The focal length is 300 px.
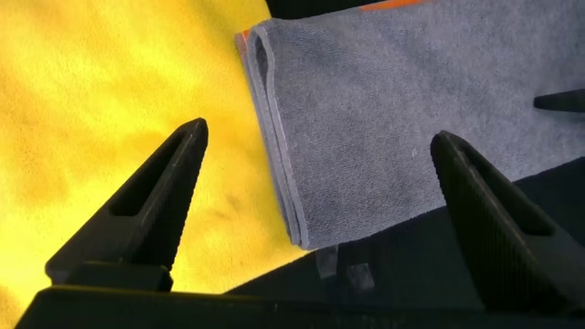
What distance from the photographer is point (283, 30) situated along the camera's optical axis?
0.205 metres

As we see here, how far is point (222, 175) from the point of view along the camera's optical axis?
22.6 cm

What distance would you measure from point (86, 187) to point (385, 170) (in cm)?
22.3

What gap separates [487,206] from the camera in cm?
8.5

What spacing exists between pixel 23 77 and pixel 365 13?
0.249 meters

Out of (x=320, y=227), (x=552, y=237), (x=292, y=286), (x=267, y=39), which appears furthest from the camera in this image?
(x=292, y=286)

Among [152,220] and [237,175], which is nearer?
[152,220]

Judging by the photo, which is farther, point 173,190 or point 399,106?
point 399,106

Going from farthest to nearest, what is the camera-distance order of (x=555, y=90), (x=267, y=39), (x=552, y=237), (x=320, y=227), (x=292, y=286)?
(x=555, y=90) → (x=292, y=286) → (x=320, y=227) → (x=267, y=39) → (x=552, y=237)

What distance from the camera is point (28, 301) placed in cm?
20.1

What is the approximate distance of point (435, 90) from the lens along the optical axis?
10.02 inches

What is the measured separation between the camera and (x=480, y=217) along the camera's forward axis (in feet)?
0.286

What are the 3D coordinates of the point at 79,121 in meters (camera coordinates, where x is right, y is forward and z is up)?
(-0.144, 0.203, 0.029)

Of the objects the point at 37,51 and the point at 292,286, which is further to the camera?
the point at 292,286

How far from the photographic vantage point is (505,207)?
0.281ft

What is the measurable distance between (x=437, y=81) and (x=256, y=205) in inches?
7.38

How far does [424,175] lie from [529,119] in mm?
127

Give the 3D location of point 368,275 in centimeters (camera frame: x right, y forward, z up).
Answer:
(7.2, 26.0, -9.9)

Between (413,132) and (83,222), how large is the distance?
26.2 centimetres

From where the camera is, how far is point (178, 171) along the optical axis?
9.4cm

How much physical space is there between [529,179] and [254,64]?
0.291 m

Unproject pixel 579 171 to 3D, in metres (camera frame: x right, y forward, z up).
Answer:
(0.305, 0.305, -0.009)

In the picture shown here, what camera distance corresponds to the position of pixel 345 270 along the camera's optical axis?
0.255 meters
